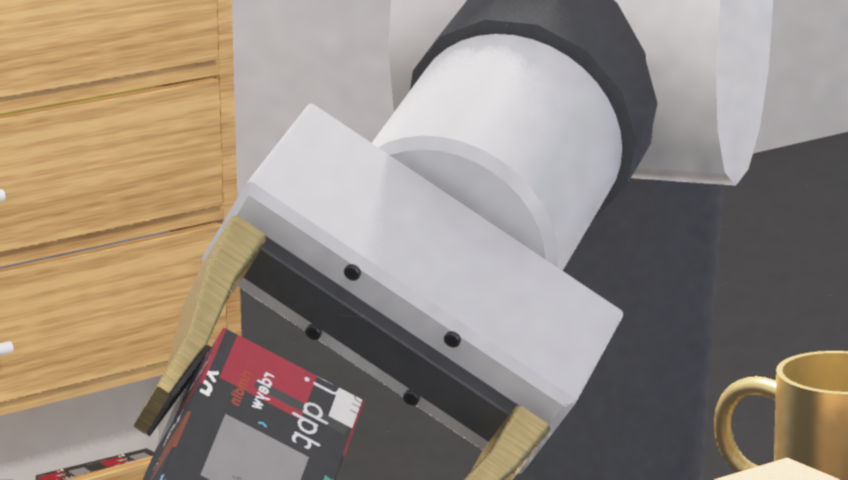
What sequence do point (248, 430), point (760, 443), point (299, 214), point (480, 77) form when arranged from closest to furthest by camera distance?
point (248, 430) → point (299, 214) → point (480, 77) → point (760, 443)

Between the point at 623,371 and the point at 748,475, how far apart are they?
0.34 m

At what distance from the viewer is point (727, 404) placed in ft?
5.02

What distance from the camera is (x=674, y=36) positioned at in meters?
0.90

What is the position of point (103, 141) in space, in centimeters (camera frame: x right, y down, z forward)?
(-30.9, -9.5, 272.8)

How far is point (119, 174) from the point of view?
274.8cm

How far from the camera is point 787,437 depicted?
1.49 metres

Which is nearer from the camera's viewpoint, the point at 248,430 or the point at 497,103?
the point at 248,430

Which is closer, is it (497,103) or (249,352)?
(249,352)

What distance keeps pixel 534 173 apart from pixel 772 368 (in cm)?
295.8

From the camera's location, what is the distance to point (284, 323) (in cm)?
395.3

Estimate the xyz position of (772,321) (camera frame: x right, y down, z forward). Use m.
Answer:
(0.486, 0.114, 3.943)

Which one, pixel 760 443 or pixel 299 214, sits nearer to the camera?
pixel 299 214

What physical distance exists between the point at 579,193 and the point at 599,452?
0.861 ft

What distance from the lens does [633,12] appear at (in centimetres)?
90.0

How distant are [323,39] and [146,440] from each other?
1312 mm

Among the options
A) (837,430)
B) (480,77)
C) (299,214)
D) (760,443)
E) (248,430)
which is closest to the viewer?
(248,430)

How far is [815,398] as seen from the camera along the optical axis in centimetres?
147.3

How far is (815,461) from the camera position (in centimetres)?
148.3

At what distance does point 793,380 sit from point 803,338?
236.9 cm

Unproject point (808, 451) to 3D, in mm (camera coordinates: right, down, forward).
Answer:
(202, 111, 1483)

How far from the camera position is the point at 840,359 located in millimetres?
1531
